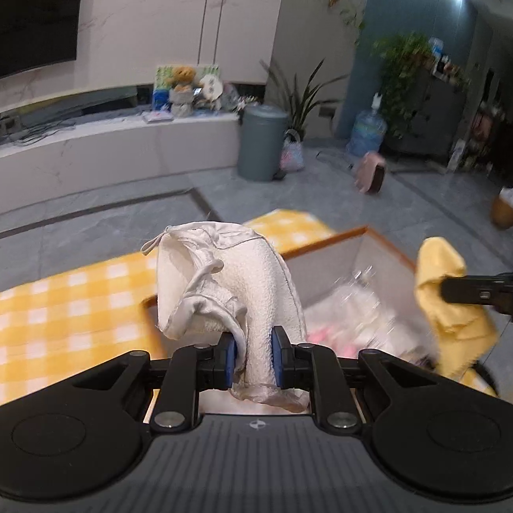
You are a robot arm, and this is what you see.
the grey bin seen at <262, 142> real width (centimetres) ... 24
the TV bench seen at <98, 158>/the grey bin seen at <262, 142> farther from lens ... grey bin
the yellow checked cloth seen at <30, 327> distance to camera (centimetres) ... 28
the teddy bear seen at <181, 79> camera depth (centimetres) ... 138
